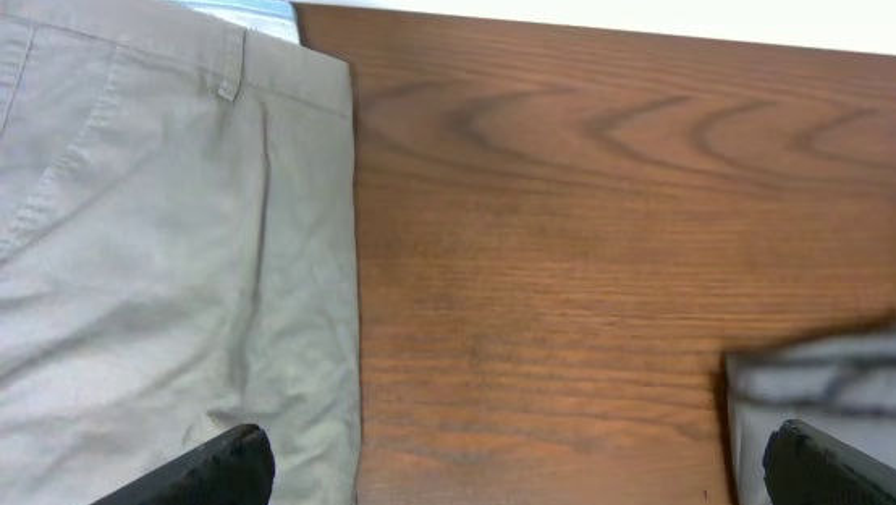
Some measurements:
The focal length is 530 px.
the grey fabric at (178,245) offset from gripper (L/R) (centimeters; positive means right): -20.2
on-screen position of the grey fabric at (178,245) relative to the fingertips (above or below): above
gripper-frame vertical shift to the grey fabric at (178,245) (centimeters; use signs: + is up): -5.2
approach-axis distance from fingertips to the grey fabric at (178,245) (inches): 8.2
